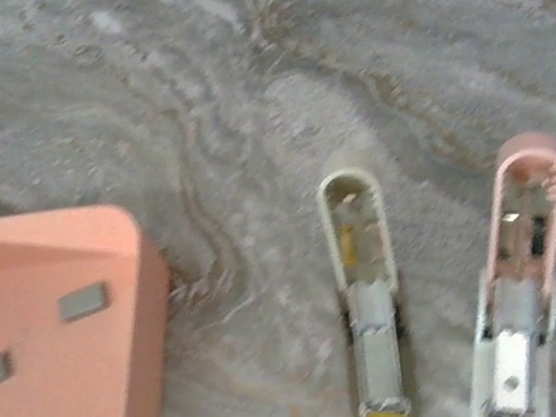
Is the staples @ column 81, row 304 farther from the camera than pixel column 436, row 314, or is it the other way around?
The staples @ column 81, row 304 is farther.
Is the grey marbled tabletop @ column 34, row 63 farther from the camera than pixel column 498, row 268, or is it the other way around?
The grey marbled tabletop @ column 34, row 63 is farther.
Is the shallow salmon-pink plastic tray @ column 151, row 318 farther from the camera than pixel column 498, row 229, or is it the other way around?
The shallow salmon-pink plastic tray @ column 151, row 318 is farther.
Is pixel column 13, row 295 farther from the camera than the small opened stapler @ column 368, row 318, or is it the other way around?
Pixel column 13, row 295 is farther.
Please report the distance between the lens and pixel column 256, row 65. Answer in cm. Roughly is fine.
Approximately 32 cm.
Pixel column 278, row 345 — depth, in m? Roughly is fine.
Roughly 0.25 m.
